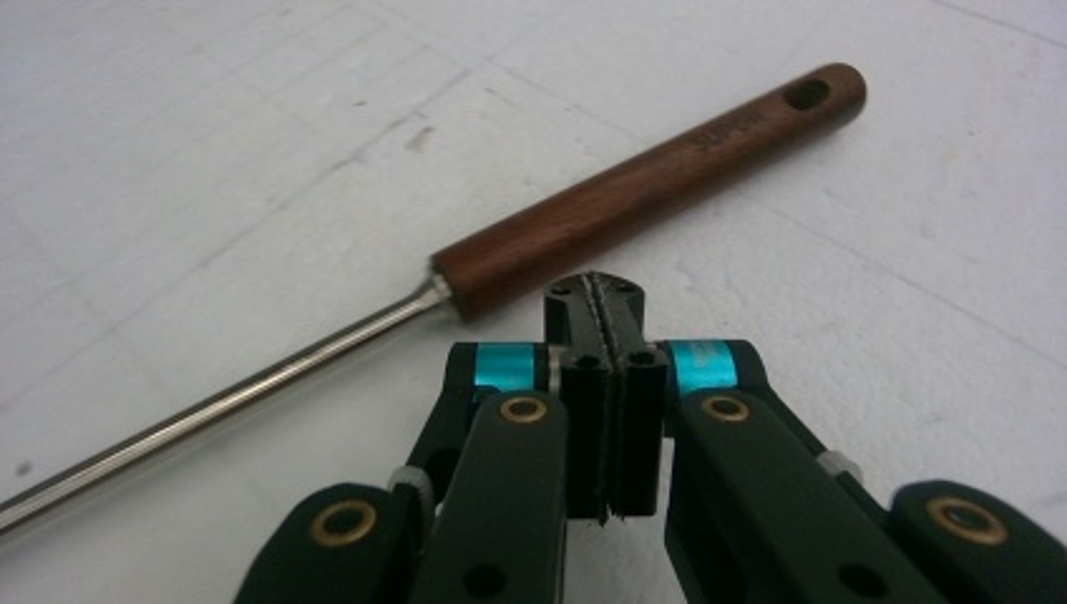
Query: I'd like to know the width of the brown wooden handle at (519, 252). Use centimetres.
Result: 1.6 centimetres
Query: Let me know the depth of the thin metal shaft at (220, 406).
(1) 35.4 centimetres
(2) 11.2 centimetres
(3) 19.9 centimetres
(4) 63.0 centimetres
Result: (2)
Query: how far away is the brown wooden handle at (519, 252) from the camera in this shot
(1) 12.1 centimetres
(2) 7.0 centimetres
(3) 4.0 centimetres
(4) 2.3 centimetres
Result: (1)
